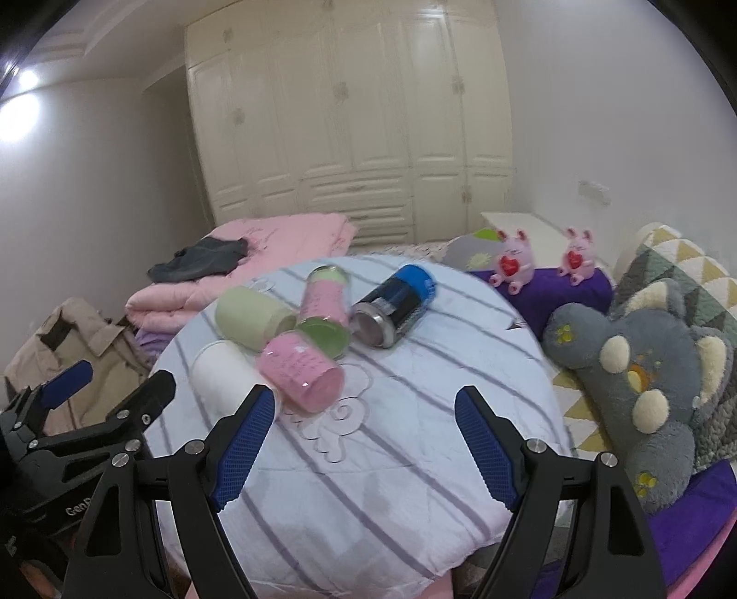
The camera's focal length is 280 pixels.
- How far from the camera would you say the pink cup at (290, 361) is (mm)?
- ~259 millimetres
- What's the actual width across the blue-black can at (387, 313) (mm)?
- ~62 millimetres
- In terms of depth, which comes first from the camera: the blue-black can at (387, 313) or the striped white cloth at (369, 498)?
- the striped white cloth
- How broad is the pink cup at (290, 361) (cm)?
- ~5 centimetres
